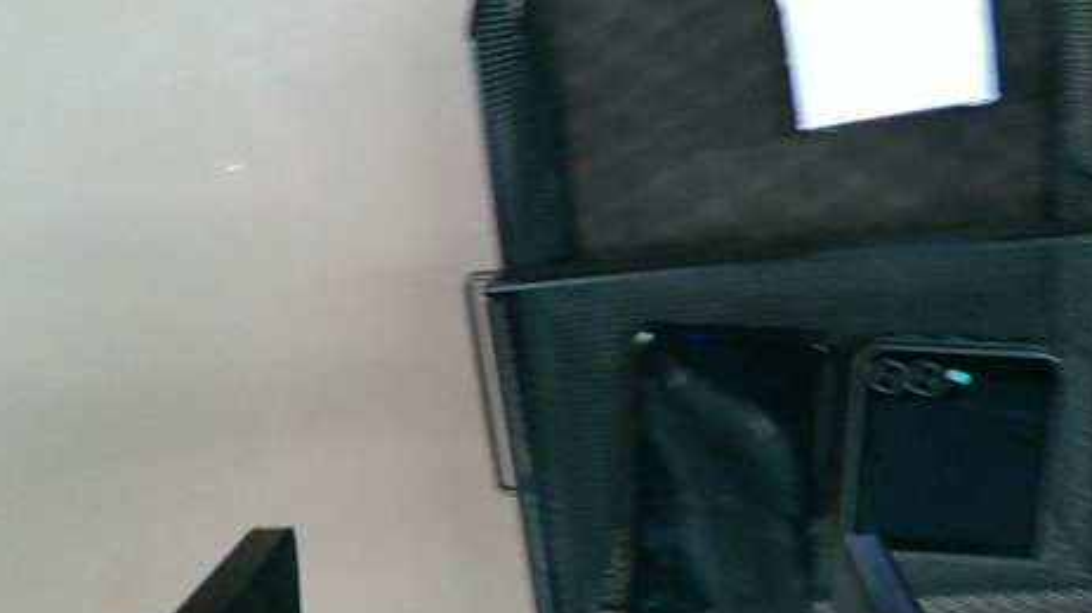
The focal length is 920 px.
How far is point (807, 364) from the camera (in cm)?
33.1
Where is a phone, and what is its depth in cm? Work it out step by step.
Position in the image: (951, 416)
Edges: (847, 441), (1045, 453)
Span in the image = sqrt((1045 - 847)^2 + (453 - 441)^2) = 198 px
True span ≈ 6.9 cm
Depth = focal length * true span / span in the image = 920 * 6.9 / 198 = 32.1 cm
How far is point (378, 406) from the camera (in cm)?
49.4
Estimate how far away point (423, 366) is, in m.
0.49
